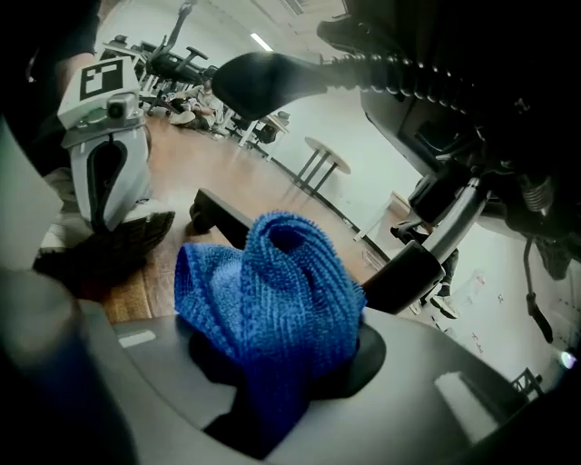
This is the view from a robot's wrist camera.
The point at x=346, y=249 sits 102 cm from the camera.
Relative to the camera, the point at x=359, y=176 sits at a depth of 230 cm.
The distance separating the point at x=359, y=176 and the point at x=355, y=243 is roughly 152 cm.
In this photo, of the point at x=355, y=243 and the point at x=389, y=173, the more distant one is the point at x=389, y=173.
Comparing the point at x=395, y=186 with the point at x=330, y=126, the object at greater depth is the point at x=330, y=126.
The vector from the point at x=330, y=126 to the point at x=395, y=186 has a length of 176 cm.
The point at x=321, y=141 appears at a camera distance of 254 cm.
